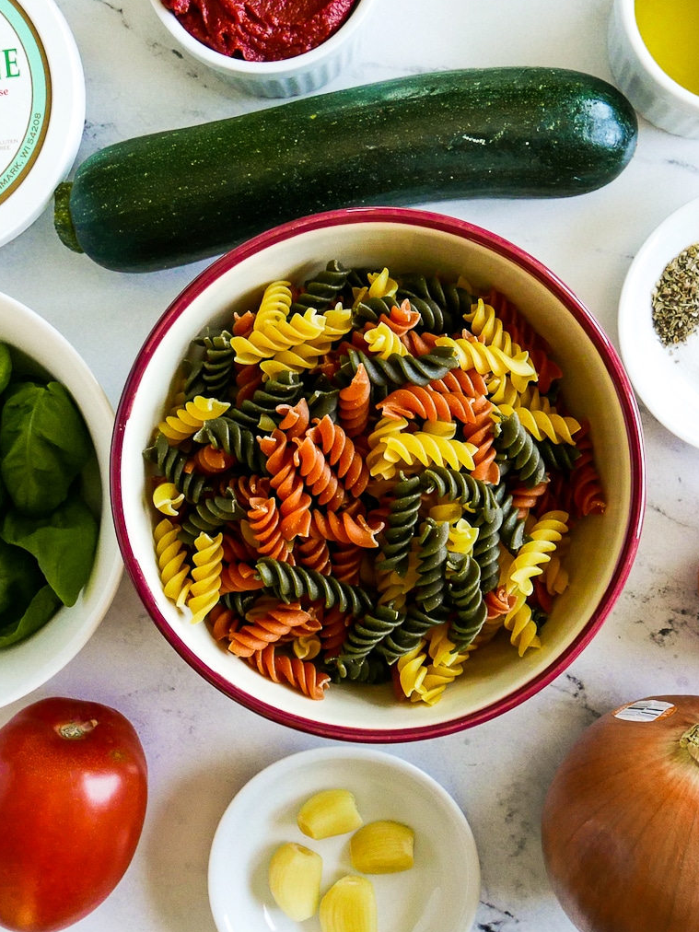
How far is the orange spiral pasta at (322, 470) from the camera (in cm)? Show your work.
Edges: (307, 433), (334, 510)
True size ≈ 2.4 cm
Size in the image = sqrt((334 - 307)^2 + (510 - 433)^2) = 82 px
Focal length ≈ 1320 px
Distance = focal length * true size / size in the image = 1320 * 2.4 / 82 = 38.6 cm
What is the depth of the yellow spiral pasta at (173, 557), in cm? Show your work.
Edges: (165, 519), (180, 606)
True size ≈ 2.7 cm
Size in the image = sqrt((180 - 165)^2 + (606 - 519)^2) = 88 px
Distance = focal length * true size / size in the image = 1320 * 2.7 / 88 = 40.5 cm
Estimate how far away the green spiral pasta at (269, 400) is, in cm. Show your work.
Edges: (238, 425), (301, 377)
True size ≈ 2.4 cm
Size in the image = sqrt((301 - 238)^2 + (425 - 377)^2) = 79 px
Distance = focal length * true size / size in the image = 1320 * 2.4 / 79 = 40.1 cm
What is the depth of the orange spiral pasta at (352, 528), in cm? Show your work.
Edges: (312, 514), (382, 528)
True size ≈ 2.1 cm
Size in the image = sqrt((382 - 312)^2 + (528 - 514)^2) = 71 px
Distance = focal length * true size / size in the image = 1320 * 2.1 / 71 = 39.0 cm
